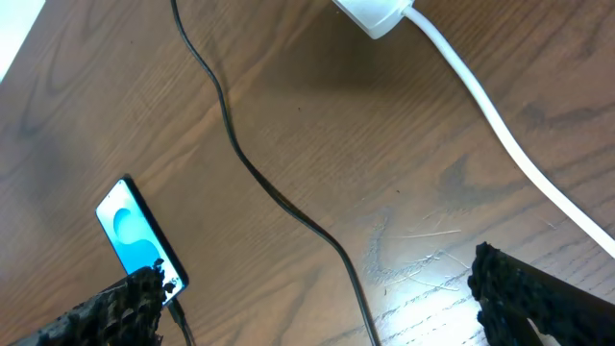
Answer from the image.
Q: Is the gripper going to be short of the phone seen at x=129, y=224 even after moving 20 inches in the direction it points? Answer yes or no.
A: no
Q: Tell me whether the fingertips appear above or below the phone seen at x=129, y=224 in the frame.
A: The fingertips appear below the phone seen at x=129, y=224 in the frame.
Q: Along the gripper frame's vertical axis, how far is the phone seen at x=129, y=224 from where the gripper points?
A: It's 14.3 centimetres down.
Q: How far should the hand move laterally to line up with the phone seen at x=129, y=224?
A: Should be 21.4 centimetres to the left.
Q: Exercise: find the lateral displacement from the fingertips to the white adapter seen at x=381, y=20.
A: From here, 5.9 centimetres to the right.
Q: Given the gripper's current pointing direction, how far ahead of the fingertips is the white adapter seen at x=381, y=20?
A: Approximately 20.0 centimetres.
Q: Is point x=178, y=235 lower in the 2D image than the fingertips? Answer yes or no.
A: No.
